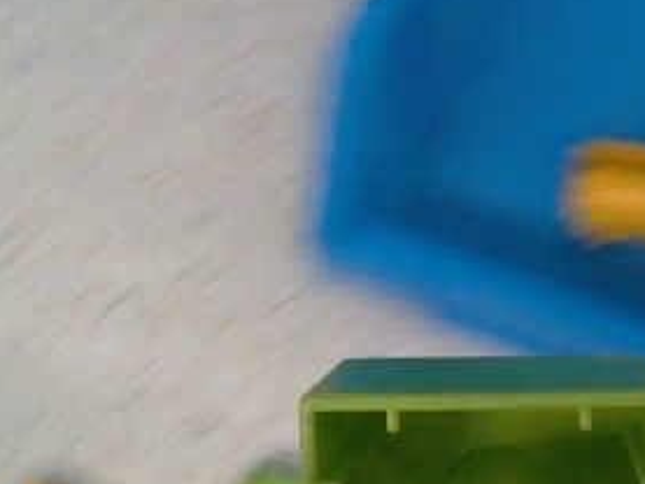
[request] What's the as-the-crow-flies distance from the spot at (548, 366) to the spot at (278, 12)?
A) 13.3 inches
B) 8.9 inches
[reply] A
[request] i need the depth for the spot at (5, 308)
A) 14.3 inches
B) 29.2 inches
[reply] A
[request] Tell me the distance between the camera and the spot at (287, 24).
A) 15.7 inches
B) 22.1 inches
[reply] A
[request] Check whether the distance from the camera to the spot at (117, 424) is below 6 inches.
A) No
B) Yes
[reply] A
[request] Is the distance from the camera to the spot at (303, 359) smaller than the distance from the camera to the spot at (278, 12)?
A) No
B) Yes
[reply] B
